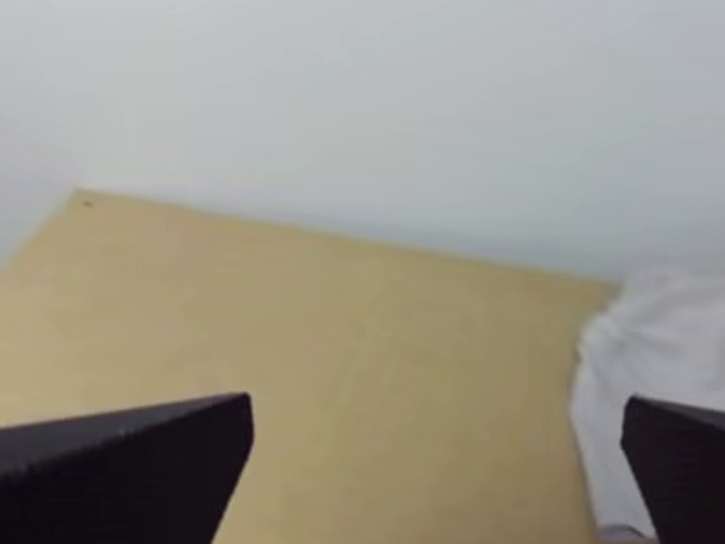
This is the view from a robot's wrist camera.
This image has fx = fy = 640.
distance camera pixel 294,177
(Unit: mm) 560 millimeters.
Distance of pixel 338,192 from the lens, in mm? 566 millimeters.
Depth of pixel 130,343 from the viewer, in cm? 41.0 centimeters.
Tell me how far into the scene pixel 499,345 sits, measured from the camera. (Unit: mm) 481 millimeters.
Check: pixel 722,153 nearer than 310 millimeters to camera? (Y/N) N.
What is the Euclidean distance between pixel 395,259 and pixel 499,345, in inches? 5.1 inches.
